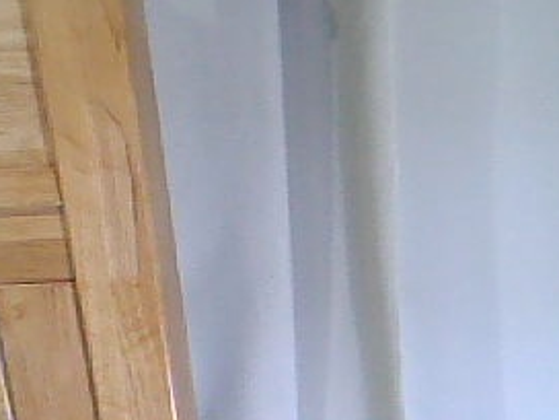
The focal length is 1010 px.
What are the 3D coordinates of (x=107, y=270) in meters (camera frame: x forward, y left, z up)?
(0.727, 0.121, -0.043)

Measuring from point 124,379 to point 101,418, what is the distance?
1.58 inches

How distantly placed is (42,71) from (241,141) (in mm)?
199

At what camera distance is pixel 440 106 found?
30.37 inches

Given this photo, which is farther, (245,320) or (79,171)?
(245,320)

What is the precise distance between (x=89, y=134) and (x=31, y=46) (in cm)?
6.8

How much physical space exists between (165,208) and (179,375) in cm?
12.8

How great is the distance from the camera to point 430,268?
785mm

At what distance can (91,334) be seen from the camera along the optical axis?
2.443 ft

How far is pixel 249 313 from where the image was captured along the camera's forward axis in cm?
86.4

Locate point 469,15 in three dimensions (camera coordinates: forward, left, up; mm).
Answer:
(770, -144, 146)

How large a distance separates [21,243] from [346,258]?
0.830 feet

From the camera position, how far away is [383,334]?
78.9 centimetres

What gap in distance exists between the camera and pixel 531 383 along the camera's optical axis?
0.832m

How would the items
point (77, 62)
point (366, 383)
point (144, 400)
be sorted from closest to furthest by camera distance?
point (77, 62) < point (144, 400) < point (366, 383)

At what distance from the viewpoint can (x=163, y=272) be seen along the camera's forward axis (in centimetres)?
74.0

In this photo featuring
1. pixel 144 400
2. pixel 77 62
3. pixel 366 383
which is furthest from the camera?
pixel 366 383

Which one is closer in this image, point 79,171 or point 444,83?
point 79,171

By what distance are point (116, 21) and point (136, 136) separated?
7.7 centimetres

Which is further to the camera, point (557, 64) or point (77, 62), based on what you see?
point (557, 64)

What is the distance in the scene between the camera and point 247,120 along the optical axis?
2.730ft

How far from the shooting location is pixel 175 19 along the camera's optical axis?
0.804m

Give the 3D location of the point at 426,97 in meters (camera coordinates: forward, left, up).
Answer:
(0.762, -0.110, 0.084)
